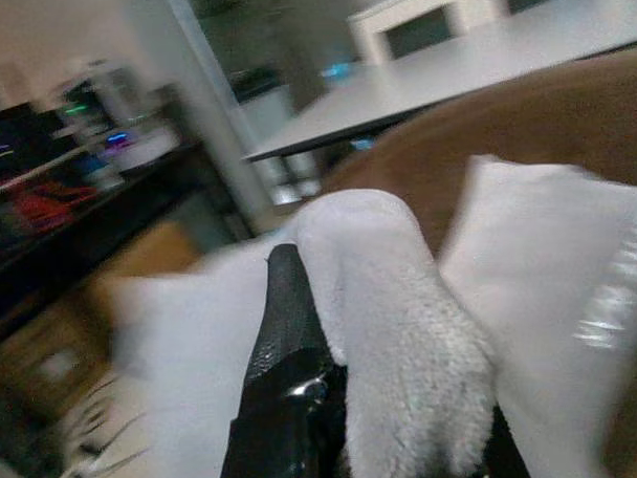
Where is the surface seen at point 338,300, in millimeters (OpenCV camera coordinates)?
(3, 9, 66)

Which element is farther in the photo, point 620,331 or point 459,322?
point 620,331

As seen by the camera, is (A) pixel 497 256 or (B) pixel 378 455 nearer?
(B) pixel 378 455

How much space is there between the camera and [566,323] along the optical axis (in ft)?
1.427

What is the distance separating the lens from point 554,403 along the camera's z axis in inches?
16.61

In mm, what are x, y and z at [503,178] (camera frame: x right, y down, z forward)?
(240, -78, 551)

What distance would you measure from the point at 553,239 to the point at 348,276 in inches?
18.58

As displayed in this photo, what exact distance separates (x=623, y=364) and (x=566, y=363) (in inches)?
2.71

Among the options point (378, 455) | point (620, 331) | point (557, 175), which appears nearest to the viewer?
point (378, 455)

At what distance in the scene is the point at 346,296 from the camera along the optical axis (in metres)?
0.065

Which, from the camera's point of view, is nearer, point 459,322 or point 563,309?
point 459,322

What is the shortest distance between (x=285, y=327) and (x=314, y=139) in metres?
0.890

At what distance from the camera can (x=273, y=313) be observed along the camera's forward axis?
2.72 inches

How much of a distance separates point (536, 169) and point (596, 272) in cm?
14.7

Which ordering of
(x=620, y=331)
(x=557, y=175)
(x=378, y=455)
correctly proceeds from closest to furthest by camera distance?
(x=378, y=455)
(x=620, y=331)
(x=557, y=175)

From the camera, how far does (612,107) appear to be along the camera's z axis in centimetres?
53.9

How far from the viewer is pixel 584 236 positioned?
45.4 centimetres

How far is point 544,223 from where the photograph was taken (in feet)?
1.571

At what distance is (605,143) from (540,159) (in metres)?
0.076

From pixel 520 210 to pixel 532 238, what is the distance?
43 millimetres

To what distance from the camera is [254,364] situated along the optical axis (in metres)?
0.067

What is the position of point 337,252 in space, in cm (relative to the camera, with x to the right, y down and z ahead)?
(0.3, 0.2, 7.2)

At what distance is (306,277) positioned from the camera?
0.072 m
